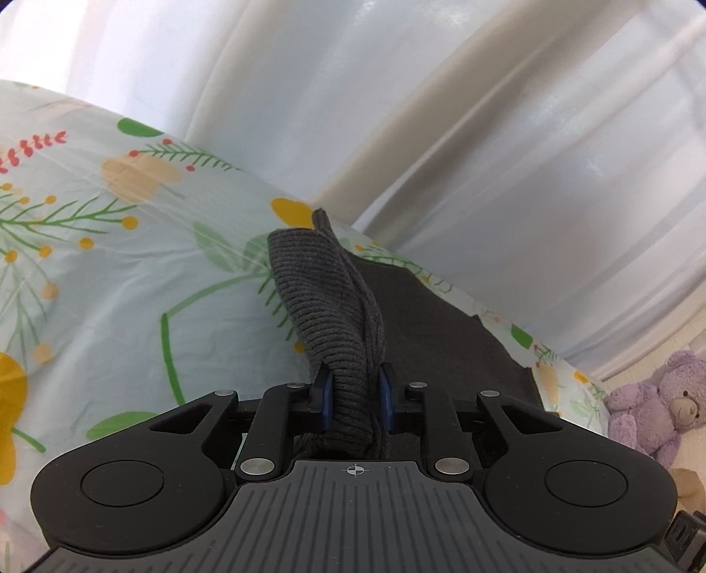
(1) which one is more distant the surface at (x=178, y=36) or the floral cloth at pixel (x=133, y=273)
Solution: the surface at (x=178, y=36)
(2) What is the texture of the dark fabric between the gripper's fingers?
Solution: Ribbed knit
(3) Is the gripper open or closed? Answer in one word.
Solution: Closed
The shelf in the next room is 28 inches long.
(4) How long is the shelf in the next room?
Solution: 28 inches
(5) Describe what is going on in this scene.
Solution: A black gripper is pinching a bunched-up piece of dark grey fabric that lies on a pale sheet printed with leaves and plants. White curtain-like fabric hangs behind it, and a purple teddy bear sits off to the right.
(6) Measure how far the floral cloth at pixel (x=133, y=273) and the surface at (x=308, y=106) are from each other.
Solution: 0.234 m
